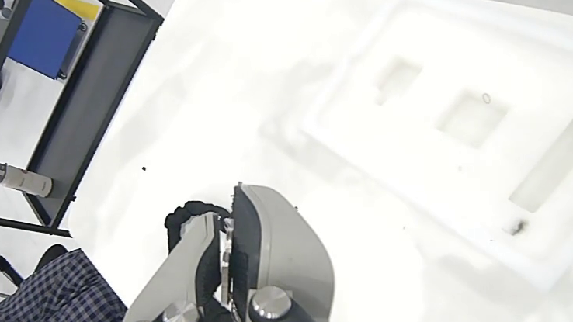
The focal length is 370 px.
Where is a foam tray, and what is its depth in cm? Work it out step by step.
Pixel: (529, 129)
Endpoints: (431, 216), (556, 27)
Size in pixels = √((556 - 431)² + (216 - 27)²) = 227 px
Real size ≈ 21.4 cm
Depth = focal length · real size / size in pixels = 370 · 21.4 / 227 = 34.9 cm
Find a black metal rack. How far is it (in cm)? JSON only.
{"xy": [91, 90], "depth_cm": 125.8}
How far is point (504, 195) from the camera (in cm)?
33.3
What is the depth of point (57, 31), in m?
1.96
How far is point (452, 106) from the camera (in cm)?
37.6
